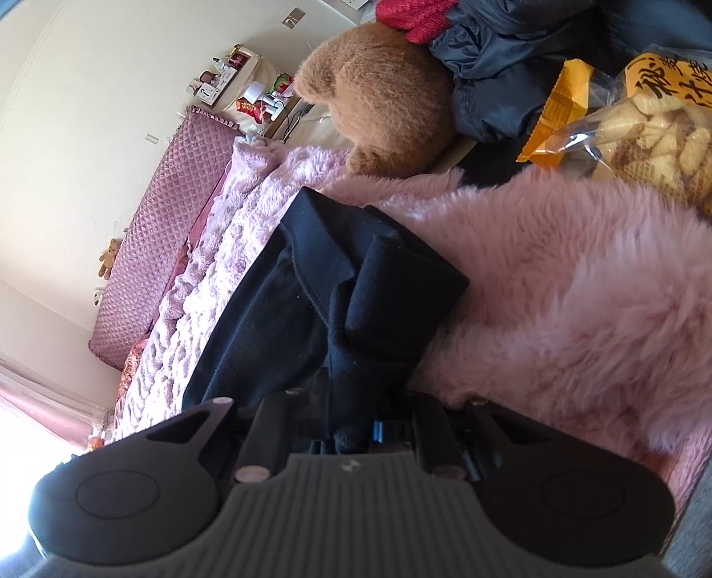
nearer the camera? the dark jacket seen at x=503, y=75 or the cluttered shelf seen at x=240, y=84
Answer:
the dark jacket
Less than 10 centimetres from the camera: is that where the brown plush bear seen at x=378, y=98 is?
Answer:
nope
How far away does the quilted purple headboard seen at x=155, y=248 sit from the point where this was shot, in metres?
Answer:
1.840 metres
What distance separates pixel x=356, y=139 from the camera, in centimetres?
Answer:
27.9 centimetres
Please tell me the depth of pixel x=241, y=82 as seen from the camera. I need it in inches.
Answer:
62.4 inches
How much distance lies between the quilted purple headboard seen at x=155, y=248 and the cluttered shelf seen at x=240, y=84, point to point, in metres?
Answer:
1.139 metres
